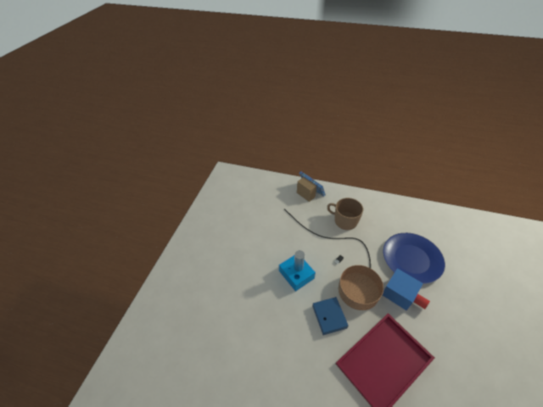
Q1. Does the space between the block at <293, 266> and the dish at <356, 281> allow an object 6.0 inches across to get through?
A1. No

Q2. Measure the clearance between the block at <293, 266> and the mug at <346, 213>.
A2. 7.3 inches

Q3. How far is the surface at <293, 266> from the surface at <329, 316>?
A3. 6.5 inches

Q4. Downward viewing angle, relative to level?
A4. 49°

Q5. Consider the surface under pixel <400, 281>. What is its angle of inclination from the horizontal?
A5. 0°

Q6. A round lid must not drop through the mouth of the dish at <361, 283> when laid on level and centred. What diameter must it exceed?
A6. 4.6 inches

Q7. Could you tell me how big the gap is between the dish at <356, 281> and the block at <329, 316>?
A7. 0.7 inches

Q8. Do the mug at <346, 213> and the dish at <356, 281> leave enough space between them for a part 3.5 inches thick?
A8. Yes

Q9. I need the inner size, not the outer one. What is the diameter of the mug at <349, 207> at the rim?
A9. 3.3 inches

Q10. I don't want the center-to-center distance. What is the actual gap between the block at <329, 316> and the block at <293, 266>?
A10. 2.4 inches

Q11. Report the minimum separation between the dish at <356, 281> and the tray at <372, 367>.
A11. 1.4 inches

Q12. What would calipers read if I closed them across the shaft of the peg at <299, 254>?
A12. 1.1 inches

